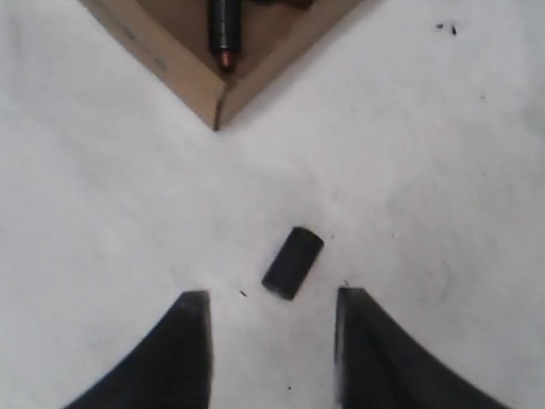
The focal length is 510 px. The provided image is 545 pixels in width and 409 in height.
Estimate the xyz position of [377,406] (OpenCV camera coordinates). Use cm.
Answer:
(1.7, 3.3, 8.5)

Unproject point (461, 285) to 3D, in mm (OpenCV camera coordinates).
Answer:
(91, 39, 250)

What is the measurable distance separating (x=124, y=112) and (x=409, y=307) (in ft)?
0.530

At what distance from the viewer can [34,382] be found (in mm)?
210

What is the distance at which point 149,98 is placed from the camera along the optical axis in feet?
0.775

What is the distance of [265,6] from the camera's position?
262 millimetres

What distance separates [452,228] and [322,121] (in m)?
0.084

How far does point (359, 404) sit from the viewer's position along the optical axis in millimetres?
98

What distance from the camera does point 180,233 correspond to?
0.229m

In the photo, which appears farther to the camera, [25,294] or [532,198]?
[532,198]

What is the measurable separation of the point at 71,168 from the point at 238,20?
4.25 inches

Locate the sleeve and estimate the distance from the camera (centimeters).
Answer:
[293,262], 23.4 centimeters

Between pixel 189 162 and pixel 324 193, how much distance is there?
6.6 centimetres

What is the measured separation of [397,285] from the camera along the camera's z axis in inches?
9.62

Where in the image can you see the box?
(176, 67)

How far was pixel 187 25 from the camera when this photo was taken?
250mm

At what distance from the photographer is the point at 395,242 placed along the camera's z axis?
0.248m
